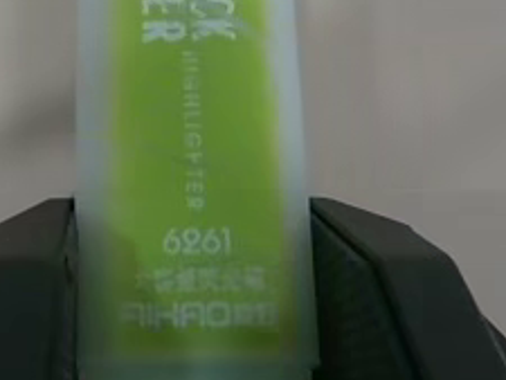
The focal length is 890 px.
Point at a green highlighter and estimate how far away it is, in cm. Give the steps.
Location: (192, 64)
Edges: (78, 24), (294, 20)
Apparent size = √((294 − 78)² + (24 − 20)²) = 216 px
Real size ≈ 2.4 cm
Depth = focal length × real size ÷ apparent size = 890 × 2.4 ÷ 216 = 9.9 cm
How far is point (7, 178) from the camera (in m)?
0.097
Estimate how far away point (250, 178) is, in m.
0.092
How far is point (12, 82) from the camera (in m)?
0.100
